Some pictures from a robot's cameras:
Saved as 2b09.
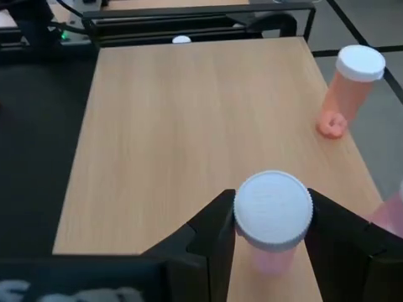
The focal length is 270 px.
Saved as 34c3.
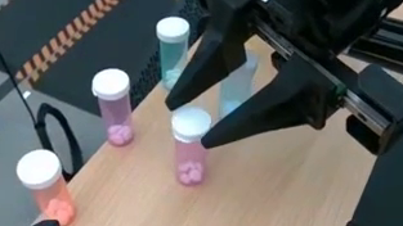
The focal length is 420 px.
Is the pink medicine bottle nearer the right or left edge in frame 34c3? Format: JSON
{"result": "left"}

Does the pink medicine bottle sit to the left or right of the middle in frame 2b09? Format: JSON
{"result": "right"}

